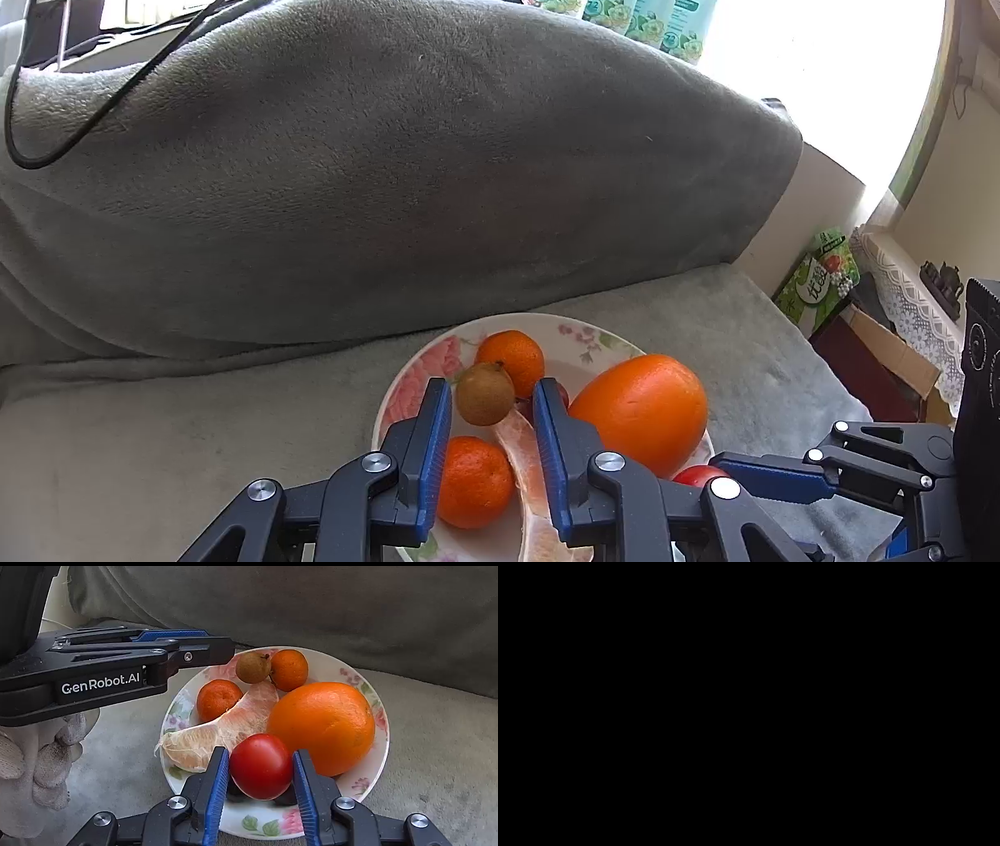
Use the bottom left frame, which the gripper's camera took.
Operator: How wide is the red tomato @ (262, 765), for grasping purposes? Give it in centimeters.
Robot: approximately 3.1 cm
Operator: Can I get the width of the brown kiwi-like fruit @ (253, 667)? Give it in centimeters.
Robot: approximately 3.1 cm
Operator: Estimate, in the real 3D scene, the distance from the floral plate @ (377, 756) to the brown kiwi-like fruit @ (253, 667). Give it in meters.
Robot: approximately 0.121 m
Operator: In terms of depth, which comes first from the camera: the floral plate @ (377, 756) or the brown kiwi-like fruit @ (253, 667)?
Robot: the floral plate
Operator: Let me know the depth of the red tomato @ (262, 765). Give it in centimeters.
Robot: approximately 11.2 cm
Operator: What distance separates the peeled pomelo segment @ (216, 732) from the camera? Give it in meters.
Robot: approximately 0.174 m
